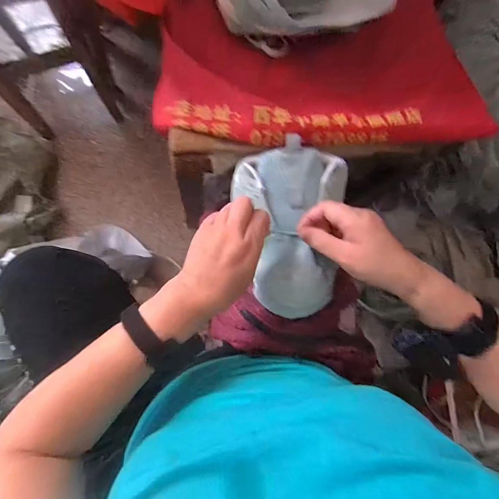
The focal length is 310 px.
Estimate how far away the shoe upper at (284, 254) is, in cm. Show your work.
Edge pixels: (296, 134), (277, 315)
True size ≈ 23.5 cm
Apparent size = √((296 − 277)² + (315 − 134)²) = 182 px
Depth = focal length × true size / apparent size = 310 × 23.5 / 182 = 40.0 cm
